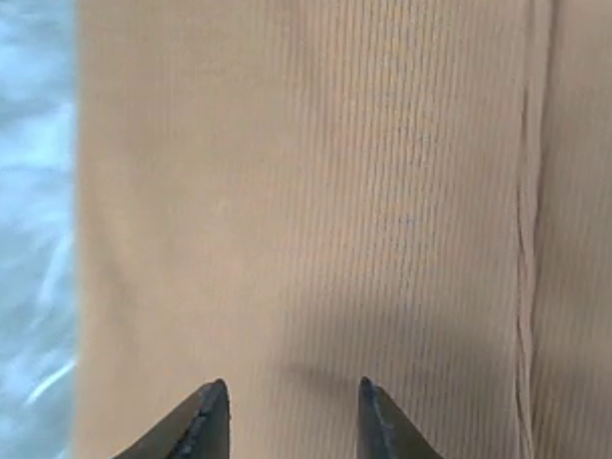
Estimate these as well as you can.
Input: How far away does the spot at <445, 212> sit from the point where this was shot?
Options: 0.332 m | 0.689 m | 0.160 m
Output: 0.160 m
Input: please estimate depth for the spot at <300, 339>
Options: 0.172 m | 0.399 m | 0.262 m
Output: 0.172 m
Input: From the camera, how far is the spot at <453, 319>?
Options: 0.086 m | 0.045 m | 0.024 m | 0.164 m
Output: 0.164 m
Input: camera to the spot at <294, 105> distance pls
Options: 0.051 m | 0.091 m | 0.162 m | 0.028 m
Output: 0.162 m
